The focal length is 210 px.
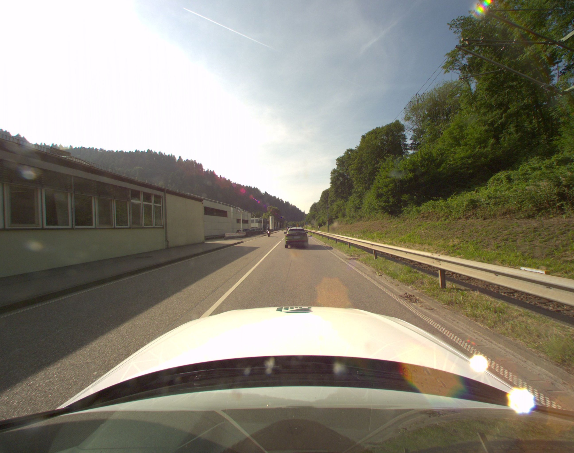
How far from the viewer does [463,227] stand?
16.1 meters

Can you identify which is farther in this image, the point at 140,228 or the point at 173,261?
the point at 140,228

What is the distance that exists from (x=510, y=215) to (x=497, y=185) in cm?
587

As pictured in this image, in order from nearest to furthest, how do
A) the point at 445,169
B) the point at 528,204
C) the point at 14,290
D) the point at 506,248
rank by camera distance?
the point at 14,290 → the point at 506,248 → the point at 528,204 → the point at 445,169

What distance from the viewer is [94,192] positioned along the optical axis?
9.68 metres

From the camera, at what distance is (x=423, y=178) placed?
26.9 metres

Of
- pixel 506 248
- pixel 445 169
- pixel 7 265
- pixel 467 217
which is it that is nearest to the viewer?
pixel 7 265

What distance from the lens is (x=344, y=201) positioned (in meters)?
74.7

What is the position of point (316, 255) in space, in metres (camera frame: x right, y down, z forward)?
(1.33, 1.59, 11.30)

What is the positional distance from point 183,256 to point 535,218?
20.3m

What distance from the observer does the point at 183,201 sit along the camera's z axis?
57.4ft

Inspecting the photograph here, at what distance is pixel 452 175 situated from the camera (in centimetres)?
2862

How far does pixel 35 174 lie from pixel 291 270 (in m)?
9.50

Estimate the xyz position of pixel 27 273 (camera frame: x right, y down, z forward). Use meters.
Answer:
(-8.85, 1.60, 7.22)

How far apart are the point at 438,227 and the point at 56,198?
25259mm

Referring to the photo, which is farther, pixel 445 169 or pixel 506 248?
pixel 445 169

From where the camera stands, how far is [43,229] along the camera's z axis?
7.68m

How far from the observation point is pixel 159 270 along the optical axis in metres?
8.05

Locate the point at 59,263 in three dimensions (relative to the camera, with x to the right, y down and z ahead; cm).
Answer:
(-885, 143, 822)

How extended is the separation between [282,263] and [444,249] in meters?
12.3

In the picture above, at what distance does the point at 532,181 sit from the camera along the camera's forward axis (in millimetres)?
15553

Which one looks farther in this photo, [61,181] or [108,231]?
[108,231]

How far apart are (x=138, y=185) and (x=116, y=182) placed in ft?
6.32
